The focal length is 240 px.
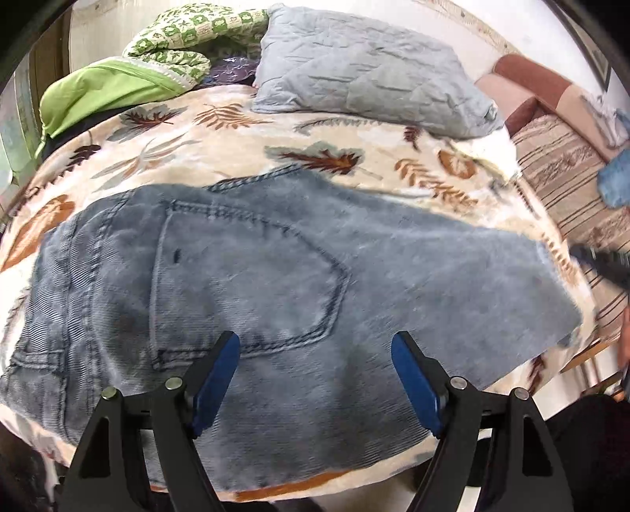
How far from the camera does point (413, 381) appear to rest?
0.078m

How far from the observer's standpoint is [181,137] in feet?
0.973

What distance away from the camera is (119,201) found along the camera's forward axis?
14.0cm

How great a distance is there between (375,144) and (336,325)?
367mm

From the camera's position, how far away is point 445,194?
1.052 ft

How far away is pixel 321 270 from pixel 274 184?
10.7 cm

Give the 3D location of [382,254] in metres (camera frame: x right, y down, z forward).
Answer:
(0.057, -0.014, 0.195)

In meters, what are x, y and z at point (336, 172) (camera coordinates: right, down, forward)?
(0.029, -0.127, 0.292)

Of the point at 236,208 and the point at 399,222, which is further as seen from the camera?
the point at 399,222

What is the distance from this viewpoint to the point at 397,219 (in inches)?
9.03

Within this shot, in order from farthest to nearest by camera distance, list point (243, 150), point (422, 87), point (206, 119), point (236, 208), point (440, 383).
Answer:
point (422, 87)
point (206, 119)
point (243, 150)
point (236, 208)
point (440, 383)

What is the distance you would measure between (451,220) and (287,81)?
0.409m

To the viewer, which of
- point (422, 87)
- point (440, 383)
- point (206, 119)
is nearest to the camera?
point (440, 383)

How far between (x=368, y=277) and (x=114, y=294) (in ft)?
0.569

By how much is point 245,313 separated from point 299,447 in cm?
7.6

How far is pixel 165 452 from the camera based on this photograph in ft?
0.127

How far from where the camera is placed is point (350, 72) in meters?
0.376

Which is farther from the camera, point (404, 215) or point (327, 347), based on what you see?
point (404, 215)

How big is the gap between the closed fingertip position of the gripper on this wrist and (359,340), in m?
0.031

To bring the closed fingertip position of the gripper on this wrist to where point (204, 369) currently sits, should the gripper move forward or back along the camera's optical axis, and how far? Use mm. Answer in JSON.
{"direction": "back", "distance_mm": 56}

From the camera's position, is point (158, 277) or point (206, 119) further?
point (206, 119)

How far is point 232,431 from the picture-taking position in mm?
89

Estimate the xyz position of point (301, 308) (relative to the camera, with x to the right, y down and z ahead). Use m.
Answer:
(-0.008, 0.022, 0.143)

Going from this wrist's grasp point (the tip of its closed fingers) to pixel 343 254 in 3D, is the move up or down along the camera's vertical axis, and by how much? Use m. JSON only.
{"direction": "up", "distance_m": 0.048}

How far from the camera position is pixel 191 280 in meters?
0.124

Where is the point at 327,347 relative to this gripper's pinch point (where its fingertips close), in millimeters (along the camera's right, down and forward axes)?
(8, 9, 2)

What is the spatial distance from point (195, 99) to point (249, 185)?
0.411m
